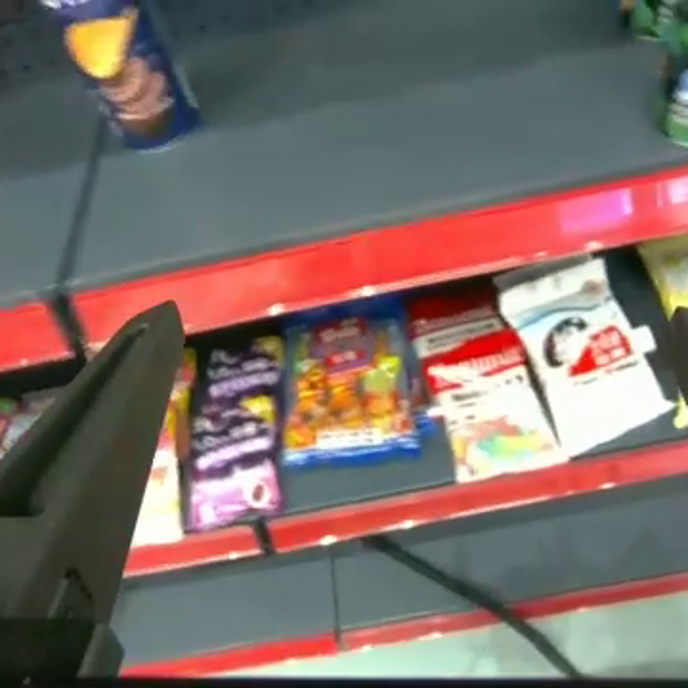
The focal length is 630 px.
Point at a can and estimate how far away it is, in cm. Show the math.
Pixel: (117, 50)
Opposite edges: (87, 82), (159, 42)
Span in pixels = √((159 - 87)² + (82 - 42)²) = 82 px
Real span ≈ 5.7 cm
Distance from the camera = focal length · real span / span in pixels = 630 · 5.7 / 82 = 43.8 cm
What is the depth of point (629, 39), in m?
0.453
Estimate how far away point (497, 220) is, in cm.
37.3
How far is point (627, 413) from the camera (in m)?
0.707
